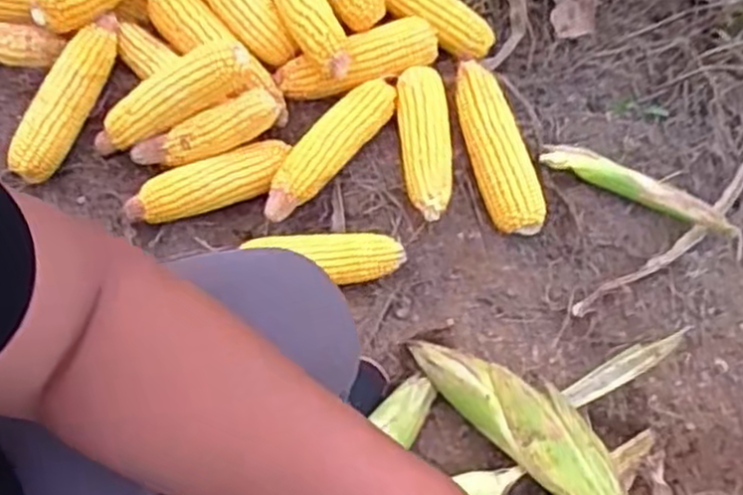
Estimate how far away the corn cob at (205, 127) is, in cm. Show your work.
Edge pixels: (140, 165), (278, 102)
Actual span ≈ 17.5 cm
Span in the image = √((278 - 140)² + (165 - 102)²) = 152 px
Focal length ≈ 760 px
Depth = focal length × actual span / span in the image = 760 × 17.5 / 152 = 87.5 cm
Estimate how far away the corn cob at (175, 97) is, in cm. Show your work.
Edge pixels: (96, 140), (253, 57)
Actual span ≈ 20.3 cm
Span in the image = √((253 - 96)² + (140 - 57)²) = 178 px
Depth = focal length × actual span / span in the image = 760 × 20.3 / 178 = 86.7 cm
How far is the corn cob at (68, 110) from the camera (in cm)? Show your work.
Edge pixels: (113, 16), (21, 180)
Actual span ≈ 21.8 cm
Span in the image = √((113 - 21)² + (180 - 16)²) = 188 px
Depth = focal length × actual span / span in the image = 760 × 21.8 / 188 = 88.1 cm
